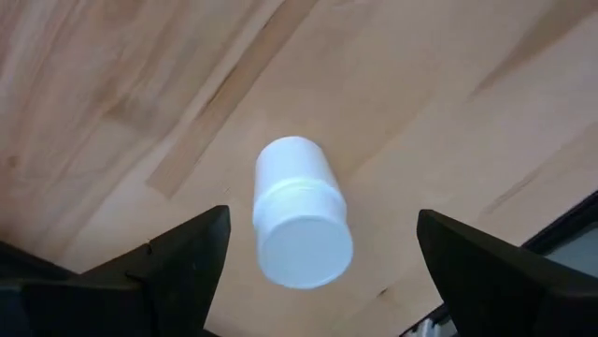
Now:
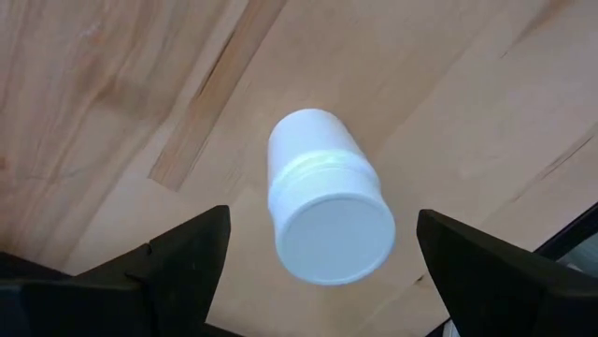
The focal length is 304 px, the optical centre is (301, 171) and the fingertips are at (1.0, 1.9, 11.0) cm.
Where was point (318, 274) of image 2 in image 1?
[291, 279]
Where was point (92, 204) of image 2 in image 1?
[92, 203]
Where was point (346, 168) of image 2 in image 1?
[320, 194]
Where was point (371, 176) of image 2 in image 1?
[340, 204]
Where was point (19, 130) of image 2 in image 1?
[34, 134]
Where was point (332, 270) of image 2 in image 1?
[303, 276]
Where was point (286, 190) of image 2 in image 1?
[270, 207]
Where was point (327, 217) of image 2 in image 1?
[301, 233]
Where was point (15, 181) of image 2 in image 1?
[23, 178]
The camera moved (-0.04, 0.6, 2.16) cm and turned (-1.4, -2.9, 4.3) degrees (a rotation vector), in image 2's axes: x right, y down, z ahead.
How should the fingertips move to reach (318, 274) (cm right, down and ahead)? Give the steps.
In image 1: (291, 279)
Lens distortion: small
With the camera's turn undone = (291, 279) rotated by (1.4, 2.9, -4.3) degrees = (314, 271)
Shift in x = 314 - 318 = -4 px, too small to triangulate
Depth ≈ 9.1 cm
Right of the camera = (x - centre x) × depth / focal length = (318 - 301) × 9.1 / 304 = 0.5 cm
Down from the camera = (y - centre y) × depth / focal length = (274 - 171) × 9.1 / 304 = 3.1 cm
Offset = (right, down, depth) - fingertips = (0.5, 3.1, 9.1) - (1.0, 1.9, 11.0) = (-0.5, 1.2, -1.9) cm
Would the fingertips close on that exact spot? yes
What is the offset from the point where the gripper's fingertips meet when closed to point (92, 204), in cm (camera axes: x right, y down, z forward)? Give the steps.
In image 1: (92, 203)
Lens distortion: small
With the camera's turn undone = (92, 203) rotated by (1.4, 2.9, -4.3) degrees = (117, 209)
Shift in x = 117 - 92 = 25 px
Pixels from centre = 117 - 301 = -184 px
Depth = (focal length × move right - pixels from centre × move ahead) / shift = (304 × (-0.04) - (-184) × 2.16) / 25 = (-12.16 - (-397.44)) / 25 = 385.28 / 25 = 15.4 cm
Right of the camera = (x - centre x) × depth / focal length = (92 - 301) × 15.4 / 304 = -10.6 cm
Down from the camera = (y - centre y) × depth / focal length = (204 - 171) × 15.4 / 304 = 1.7 cm
Offset = (right, down, depth) - fingertips = (-10.6, 1.7, 15.4) - (1.0, 1.9, 11.0) = (-11.6, -0.2, 4.4) cm
Would the fingertips close on that exact spot? no
